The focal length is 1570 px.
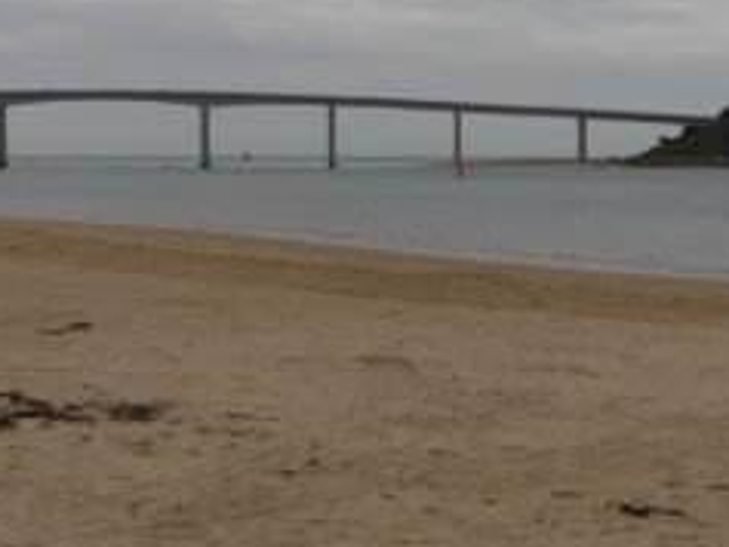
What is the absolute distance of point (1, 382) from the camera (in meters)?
14.6

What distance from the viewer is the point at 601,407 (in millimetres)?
13480

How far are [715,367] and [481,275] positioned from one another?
1671 cm

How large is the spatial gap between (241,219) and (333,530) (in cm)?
5646

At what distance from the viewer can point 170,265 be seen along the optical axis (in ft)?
105

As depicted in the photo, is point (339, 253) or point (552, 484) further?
point (339, 253)

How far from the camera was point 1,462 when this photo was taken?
36.5ft

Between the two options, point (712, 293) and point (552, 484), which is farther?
point (712, 293)

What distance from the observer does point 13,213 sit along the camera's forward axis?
6662cm

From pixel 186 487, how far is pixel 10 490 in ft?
3.67

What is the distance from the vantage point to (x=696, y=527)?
9.38 meters

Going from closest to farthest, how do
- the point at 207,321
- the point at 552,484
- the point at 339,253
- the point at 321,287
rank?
the point at 552,484 → the point at 207,321 → the point at 321,287 → the point at 339,253

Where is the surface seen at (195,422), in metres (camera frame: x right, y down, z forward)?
(-1.34, 1.20, 12.61)

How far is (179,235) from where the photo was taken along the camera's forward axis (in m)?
48.1

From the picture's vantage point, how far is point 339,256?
128 ft

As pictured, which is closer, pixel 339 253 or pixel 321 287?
pixel 321 287

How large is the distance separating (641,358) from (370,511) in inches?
298

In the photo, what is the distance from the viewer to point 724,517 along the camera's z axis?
9.60 m

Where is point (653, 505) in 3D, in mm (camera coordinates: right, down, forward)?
(1861, 1493, 9900)

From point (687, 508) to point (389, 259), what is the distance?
28680 mm

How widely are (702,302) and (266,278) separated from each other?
26.2 ft

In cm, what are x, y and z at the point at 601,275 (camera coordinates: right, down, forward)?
(515, 3, 3382)

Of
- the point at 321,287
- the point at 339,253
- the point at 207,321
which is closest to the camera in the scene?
the point at 207,321
